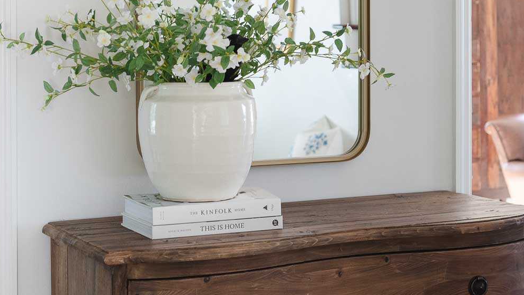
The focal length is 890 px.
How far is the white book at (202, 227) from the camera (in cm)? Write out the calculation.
Edges: (123, 227), (282, 228)
True span: about 31.5 cm
Apparent span = sqrt((282 - 123)^2 + (228 - 227)^2) = 159 px
Depth = focal length * true span / apparent span = 890 * 31.5 / 159 = 176.3 cm
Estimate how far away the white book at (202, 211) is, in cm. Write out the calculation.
Edges: (125, 211), (281, 203)
True span: about 31.1 cm
Apparent span = sqrt((281 - 125)^2 + (211 - 203)^2) = 156 px
Depth = focal length * true span / apparent span = 890 * 31.1 / 156 = 177.4 cm
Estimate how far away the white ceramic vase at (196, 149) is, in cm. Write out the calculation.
Edges: (196, 83), (196, 202)
True span: about 23.9 cm
Apparent span = 202 - 83 = 119 px
Depth = focal length * true span / apparent span = 890 * 23.9 / 119 = 178.7 cm
